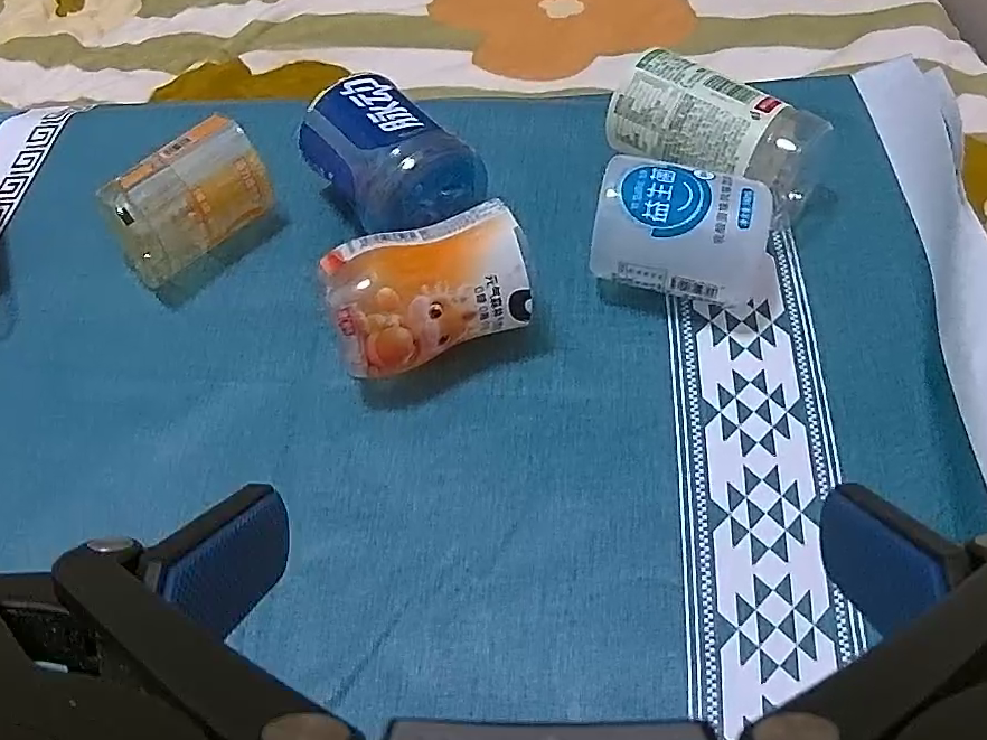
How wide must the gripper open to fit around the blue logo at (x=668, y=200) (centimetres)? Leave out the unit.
4.0
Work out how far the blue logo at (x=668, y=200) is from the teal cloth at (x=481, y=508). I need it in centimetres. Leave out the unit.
15.3
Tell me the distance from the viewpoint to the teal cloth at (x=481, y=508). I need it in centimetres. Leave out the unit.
33.0
